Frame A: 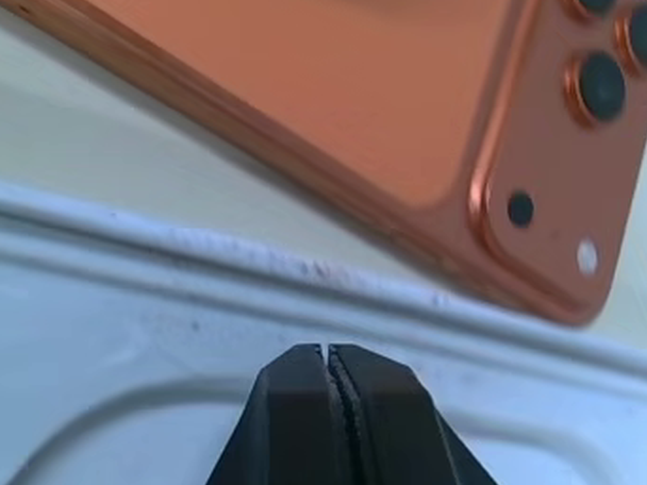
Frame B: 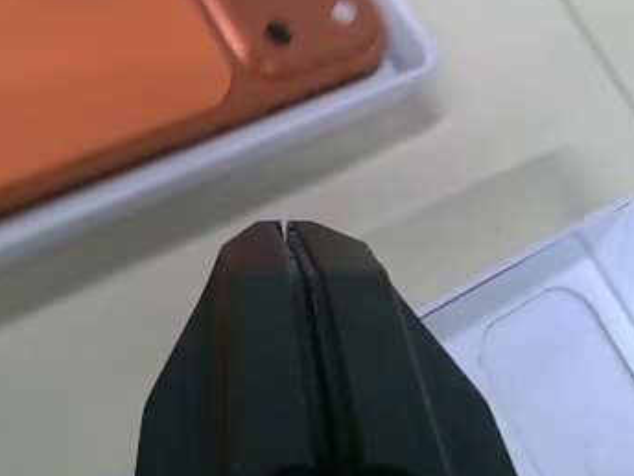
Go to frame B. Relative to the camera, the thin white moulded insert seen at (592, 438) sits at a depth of 7.9 in.
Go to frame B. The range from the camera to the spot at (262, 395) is 2.5 in.
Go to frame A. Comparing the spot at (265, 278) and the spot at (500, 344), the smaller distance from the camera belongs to the spot at (265, 278).
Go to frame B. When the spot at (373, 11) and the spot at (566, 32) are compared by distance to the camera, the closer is the spot at (373, 11).
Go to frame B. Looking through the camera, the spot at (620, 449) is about 7.9 in away.
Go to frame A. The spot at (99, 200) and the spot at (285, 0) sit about 1.7 in from each other.
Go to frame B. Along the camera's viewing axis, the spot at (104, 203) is 6.4 in out.
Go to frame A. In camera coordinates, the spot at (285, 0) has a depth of 4.7 in.
